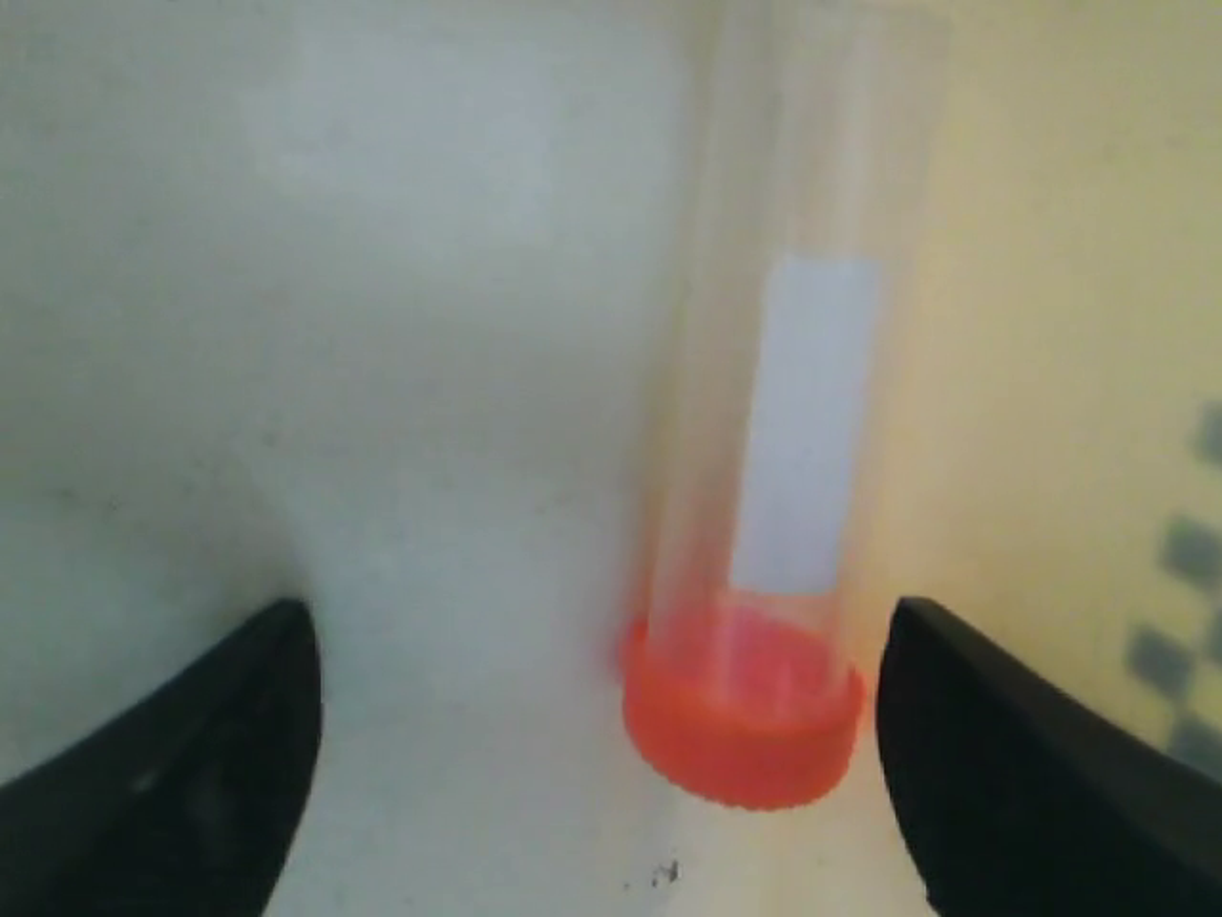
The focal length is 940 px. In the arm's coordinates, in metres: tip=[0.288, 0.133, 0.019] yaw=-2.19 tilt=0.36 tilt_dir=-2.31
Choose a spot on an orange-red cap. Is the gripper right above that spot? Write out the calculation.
Orange-red cap: at (745, 759)
Where the gripper would land: (561, 598)
Offset right in the picture ~ 0.021 m
Offset up in the picture ~ -0.019 m
Picture right, in the arm's axes = (cos(yaw), sin(yaw)) = (cos(-2.19), sin(-2.19)) = (-0.580, -0.814)
Picture up, in the arm's axes = (-sin(yaw), cos(yaw)) = (0.814, -0.580)
Move = offset right * picture right + offset up * picture up = 0.021 * (-0.580, -0.814) + (-0.019) * (0.814, -0.580) = (-0.028, -0.006) m
New position = tip + move = (0.288, 0.133) + (-0.028, -0.006) = (0.260, 0.127) m
Distance to move = sqrt((-0.028)**2 + (-0.006)**2) = 0.029 m
Lined up (within 0.02 m)? 0.029 >= 0.02, so no
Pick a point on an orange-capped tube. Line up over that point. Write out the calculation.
Orange-capped tube: at (837, 113)
Where the gripper would land: (561, 598)
Offset right in the picture ~ 0.037 m
Offset up in the picture ~ 0.066 m
Picture right, in the arm's axes = (cos(yaw), sin(yaw)) = (cos(-2.19), sin(-2.19)) = (-0.580, -0.814)
Picture up, in the arm's axes = (-sin(yaw), cos(yaw)) = (0.814, -0.580)
Move = offset right * picture right + offset up * picture up = 0.037 * (-0.580, -0.814) + 0.066 * (0.814, -0.580) = (0.032, -0.068) m
New position = tip + move = (0.288, 0.133) + (0.032, -0.068) = (0.320, 0.065) m
Distance to move = sqrt(0.032**2 + (-0.068)**2) = 0.075 m
Already lined up (within 0.02 m)? 0.075 >= 0.02, so no
